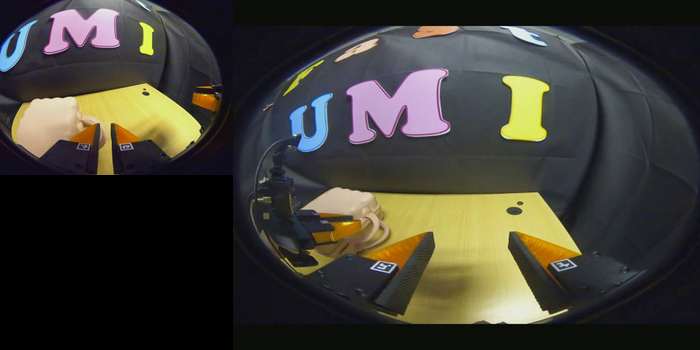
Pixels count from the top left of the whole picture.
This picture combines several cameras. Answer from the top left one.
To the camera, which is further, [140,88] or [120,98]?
[140,88]

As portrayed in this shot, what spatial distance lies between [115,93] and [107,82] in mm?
110

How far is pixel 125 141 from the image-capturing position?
0.071 metres

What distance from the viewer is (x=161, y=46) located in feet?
1.717

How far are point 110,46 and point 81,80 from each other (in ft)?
0.845

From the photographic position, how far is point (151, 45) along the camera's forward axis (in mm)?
463

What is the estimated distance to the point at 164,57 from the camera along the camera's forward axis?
614 mm

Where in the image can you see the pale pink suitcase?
(47, 121)

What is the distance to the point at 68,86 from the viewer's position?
378 millimetres

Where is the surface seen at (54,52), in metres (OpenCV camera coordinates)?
(-0.249, -0.171, 0.217)

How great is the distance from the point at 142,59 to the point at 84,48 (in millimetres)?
384

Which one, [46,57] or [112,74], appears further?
[112,74]

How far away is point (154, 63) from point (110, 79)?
423 millimetres

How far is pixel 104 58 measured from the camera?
369mm

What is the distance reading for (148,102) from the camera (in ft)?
1.530

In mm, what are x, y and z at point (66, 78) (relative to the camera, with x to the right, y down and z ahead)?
(-250, -55, 331)

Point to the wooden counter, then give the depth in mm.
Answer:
(144, 116), 358 mm

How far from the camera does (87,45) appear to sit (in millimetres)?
285

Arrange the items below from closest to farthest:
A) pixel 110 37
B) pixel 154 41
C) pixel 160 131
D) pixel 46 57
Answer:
1. pixel 46 57
2. pixel 160 131
3. pixel 110 37
4. pixel 154 41
